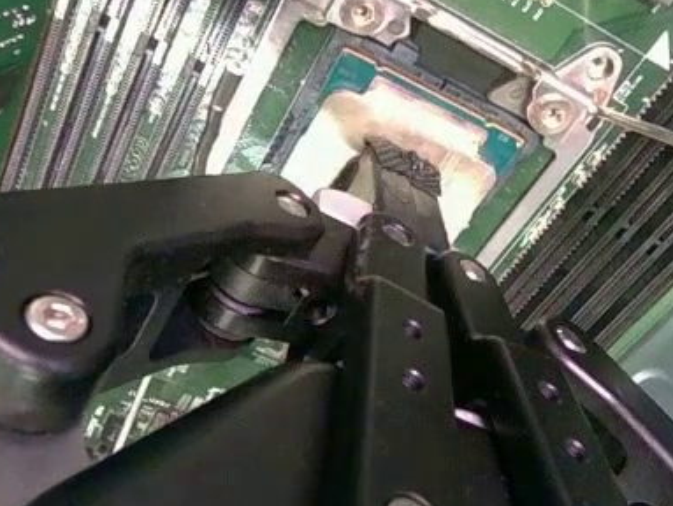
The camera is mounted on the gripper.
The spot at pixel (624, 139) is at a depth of 15.6 centimeters.
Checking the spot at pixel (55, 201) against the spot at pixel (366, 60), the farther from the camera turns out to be the spot at pixel (366, 60).
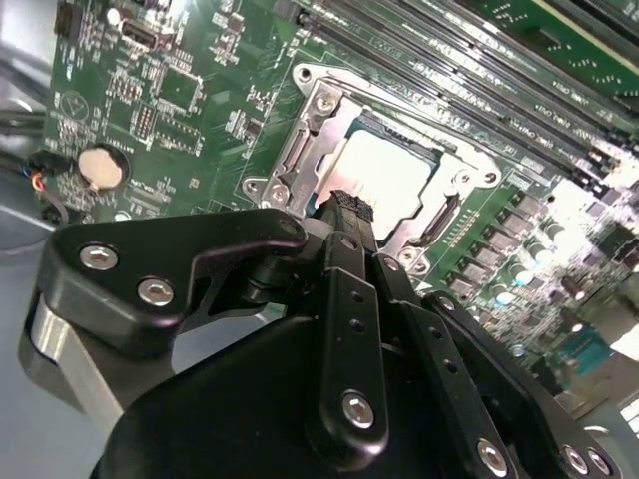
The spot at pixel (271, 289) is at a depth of 10.8 centimeters.
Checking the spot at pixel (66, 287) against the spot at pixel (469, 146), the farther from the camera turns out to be the spot at pixel (469, 146).
